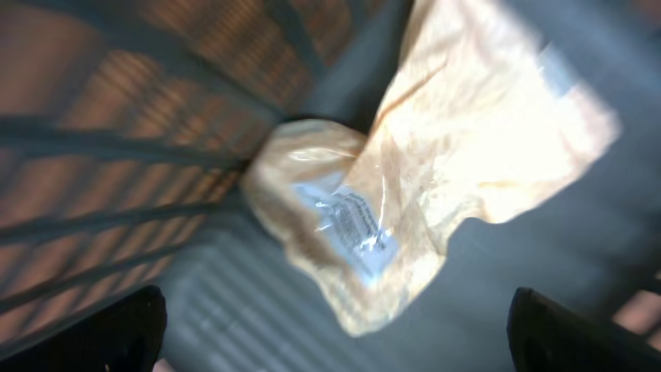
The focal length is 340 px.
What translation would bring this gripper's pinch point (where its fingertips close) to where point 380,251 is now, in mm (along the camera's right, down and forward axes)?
(29, 3, 96)

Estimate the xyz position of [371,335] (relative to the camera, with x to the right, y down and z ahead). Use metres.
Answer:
(0.028, 0.104, 0.235)

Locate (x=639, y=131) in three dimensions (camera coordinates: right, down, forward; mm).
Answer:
(189, -34, 204)

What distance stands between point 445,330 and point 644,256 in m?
0.131

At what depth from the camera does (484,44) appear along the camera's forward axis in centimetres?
18.8

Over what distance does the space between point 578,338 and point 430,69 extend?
0.153m

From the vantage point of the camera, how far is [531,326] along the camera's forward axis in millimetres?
77

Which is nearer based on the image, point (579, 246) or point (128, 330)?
point (128, 330)

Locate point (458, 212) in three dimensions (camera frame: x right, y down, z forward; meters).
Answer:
(0.078, 0.016, 0.207)

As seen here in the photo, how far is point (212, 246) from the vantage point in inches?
9.53

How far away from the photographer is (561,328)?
7.1 centimetres

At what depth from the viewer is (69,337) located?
64 millimetres

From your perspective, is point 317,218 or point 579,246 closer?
point 317,218

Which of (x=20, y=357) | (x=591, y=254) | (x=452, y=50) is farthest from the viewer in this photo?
(x=591, y=254)

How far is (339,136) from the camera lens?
189 mm

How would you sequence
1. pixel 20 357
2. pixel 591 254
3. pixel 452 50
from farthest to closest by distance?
pixel 591 254, pixel 452 50, pixel 20 357

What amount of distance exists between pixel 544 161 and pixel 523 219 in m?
0.041

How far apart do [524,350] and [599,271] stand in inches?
7.17

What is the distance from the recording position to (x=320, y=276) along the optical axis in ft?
0.687

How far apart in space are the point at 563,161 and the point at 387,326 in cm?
15.3

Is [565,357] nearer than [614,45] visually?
Yes

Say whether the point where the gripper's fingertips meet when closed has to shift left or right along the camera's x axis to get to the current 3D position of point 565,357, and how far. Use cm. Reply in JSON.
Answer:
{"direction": "right", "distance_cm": 4.8}

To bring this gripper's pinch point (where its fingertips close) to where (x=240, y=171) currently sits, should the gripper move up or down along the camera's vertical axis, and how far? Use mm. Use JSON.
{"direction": "up", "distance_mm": 44}

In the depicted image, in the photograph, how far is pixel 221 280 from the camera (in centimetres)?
24.4

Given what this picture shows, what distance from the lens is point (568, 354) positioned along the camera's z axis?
66 mm

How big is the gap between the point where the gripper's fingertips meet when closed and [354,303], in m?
0.119

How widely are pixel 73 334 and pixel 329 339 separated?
0.645ft
